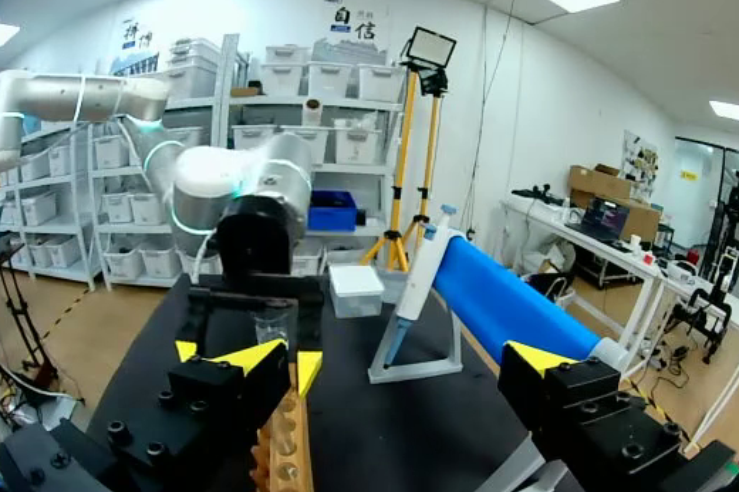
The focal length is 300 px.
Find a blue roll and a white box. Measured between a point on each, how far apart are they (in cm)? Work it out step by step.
Blue roll: pixel (496, 305), depth ≈ 24.9 cm
White box: pixel (357, 290), depth ≈ 61.8 cm
Difference across the image ≈ 17.7 cm
Depth difference = 61.8 - 24.9 = 36.9 cm
Total distance = sqrt(difference across the image^2 + depth difference^2) = sqrt(17.7^2 + 36.9^2) = 40.9 cm
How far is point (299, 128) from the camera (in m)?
1.573
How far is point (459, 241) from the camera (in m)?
0.339
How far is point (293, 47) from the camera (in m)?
1.557
